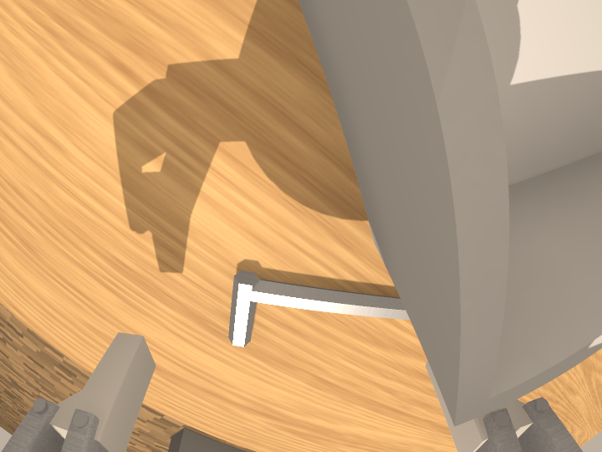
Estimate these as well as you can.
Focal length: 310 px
<question>Along the approach vector, what's the offset from the TCP to the hex key seen at (300, 298)? Measure in centimetres.</question>
<answer>2 cm</answer>
<question>Along the approach vector, what's the offset from the TCP to point (95, 114)? Measure in centimetres.</question>
<answer>3 cm</answer>
<question>Along the approach vector, what's the offset from the TCP to point (96, 55)? Measure in centimetres.</question>
<answer>3 cm</answer>
<question>Along the approach vector, what's the offset from the TCP to point (34, 329)? Measure in centimetres.</question>
<answer>3 cm</answer>
<question>What planar nudge makes the fingers point straight at point (34, 329)? Measure in centimetres.</question>
<answer>15 cm left and 3 cm down</answer>
<question>If I wanted my jaws lined up with point (96, 55), how far would I slide sideways? Measure in centimetres.</question>
<answer>6 cm left</answer>
<question>Which direction, up or down in its own view, must the hand go to point right at point (96, 55)?</question>
<answer>up</answer>
<question>Work out how much the end effector should move sideways and vertically to point at point (95, 114). Measure in centimetres.</question>
<answer>7 cm left and 7 cm up</answer>
